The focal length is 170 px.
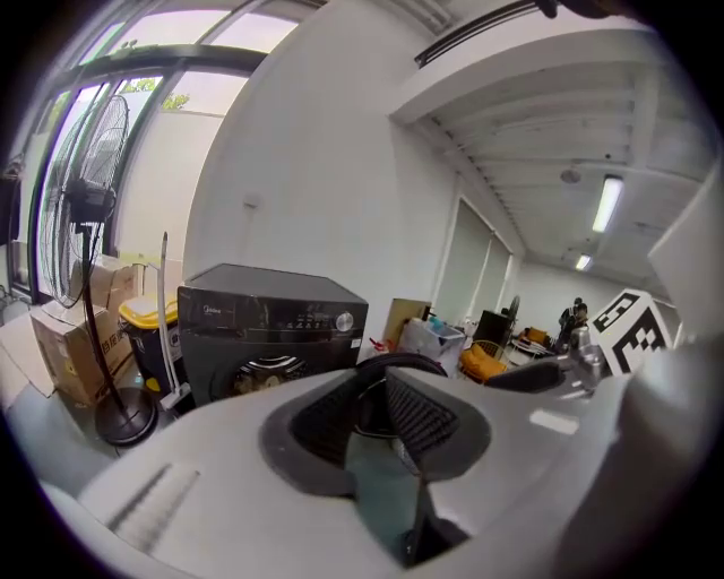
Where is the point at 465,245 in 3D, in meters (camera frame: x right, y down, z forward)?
(1.567, -0.675, 2.411)

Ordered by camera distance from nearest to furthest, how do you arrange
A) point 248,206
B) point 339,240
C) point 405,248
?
point 248,206 < point 339,240 < point 405,248

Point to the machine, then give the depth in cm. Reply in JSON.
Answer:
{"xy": [272, 327], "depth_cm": 42.8}

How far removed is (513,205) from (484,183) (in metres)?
0.853

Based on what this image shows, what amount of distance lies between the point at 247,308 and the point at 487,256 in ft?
12.460

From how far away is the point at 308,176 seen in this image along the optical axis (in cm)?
99.4

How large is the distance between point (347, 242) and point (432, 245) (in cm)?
101.0

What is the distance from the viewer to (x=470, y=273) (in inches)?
105.28

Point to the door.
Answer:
(397,364)

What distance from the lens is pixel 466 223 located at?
2.308 metres

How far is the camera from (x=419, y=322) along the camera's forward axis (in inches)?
66.53

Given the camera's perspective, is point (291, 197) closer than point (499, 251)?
Yes

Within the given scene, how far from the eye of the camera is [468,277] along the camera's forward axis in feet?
8.826

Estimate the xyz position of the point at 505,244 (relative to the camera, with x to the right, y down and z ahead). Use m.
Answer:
(3.374, -1.069, 3.380)

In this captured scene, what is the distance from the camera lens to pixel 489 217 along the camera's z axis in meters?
2.521

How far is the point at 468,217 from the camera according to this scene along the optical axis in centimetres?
231.1

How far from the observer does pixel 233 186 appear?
784 mm

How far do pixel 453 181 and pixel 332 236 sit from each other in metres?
1.674

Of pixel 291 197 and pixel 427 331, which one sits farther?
pixel 427 331
